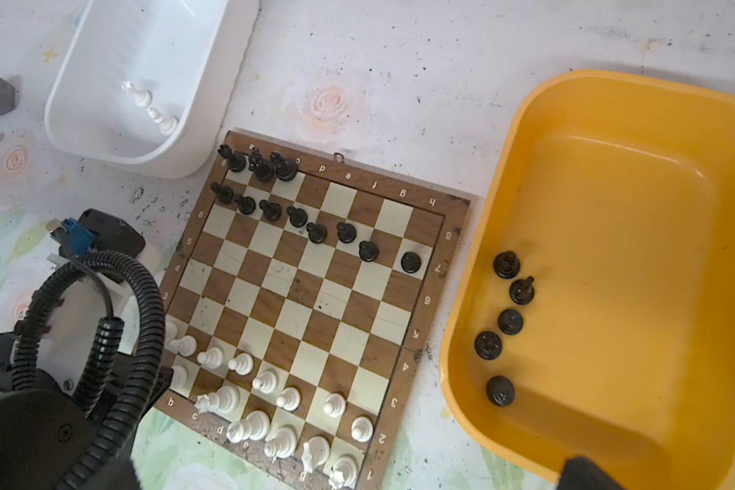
### After turning this image 90 degrees to the right, is the yellow tray located at column 643, row 196 in the bottom or top half?
Bottom.

### If this picture were projected onto a screen, which side would the yellow tray located at column 643, row 196 be on for the audience in front: left or right?
Right.

